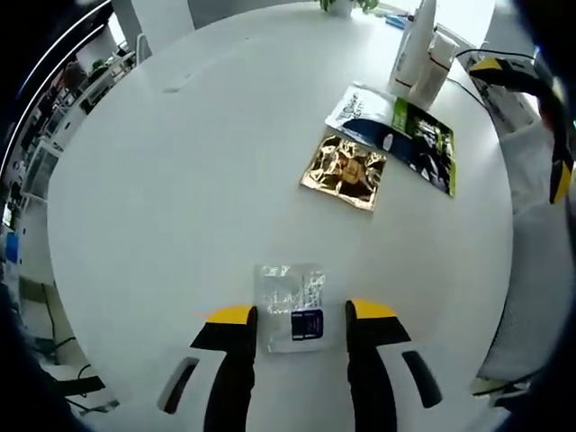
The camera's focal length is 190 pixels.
Looking through the camera, the spot at (x=318, y=364) is about 10.6 cm away.
Looking through the camera, the spot at (x=300, y=146) is about 16.7 cm away.
Looking through the camera, the spot at (x=416, y=134) is about 17.0 cm away.
Looking through the camera, the spot at (x=185, y=242) is about 13.9 cm away.
Looking through the camera, the spot at (x=395, y=181) is about 15.4 cm away.
Looking through the camera, the spot at (x=201, y=175) is about 16.0 cm away.
